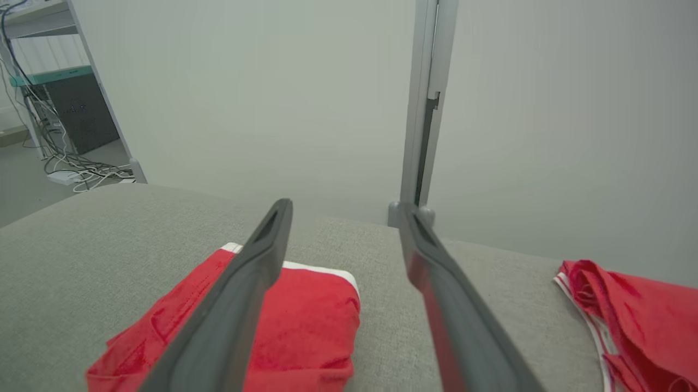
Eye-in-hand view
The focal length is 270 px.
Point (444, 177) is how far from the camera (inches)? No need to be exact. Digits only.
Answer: 23
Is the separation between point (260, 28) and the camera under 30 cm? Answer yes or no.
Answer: No
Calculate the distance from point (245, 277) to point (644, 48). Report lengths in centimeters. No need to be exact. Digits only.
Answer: 61
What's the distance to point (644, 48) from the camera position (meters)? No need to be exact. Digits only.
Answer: 0.38
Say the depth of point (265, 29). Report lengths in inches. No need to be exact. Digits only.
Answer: 23
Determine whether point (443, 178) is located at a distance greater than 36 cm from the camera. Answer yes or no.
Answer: Yes
